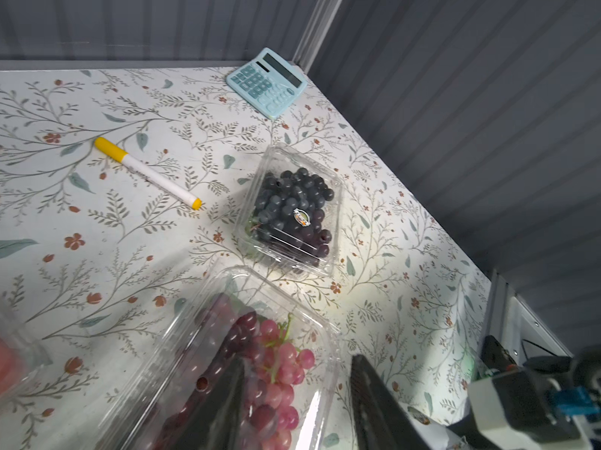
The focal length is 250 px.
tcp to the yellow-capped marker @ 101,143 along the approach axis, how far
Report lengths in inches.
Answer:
10.0 in
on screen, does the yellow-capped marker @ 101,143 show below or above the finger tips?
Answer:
above
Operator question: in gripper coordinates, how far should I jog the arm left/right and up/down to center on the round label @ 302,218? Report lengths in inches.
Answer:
0.3 in to the right / 1.9 in down
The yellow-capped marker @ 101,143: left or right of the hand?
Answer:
left
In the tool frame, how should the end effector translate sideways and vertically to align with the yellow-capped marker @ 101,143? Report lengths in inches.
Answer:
9.3 in to the left / 1.3 in up
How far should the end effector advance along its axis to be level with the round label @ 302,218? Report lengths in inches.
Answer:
8.8 in
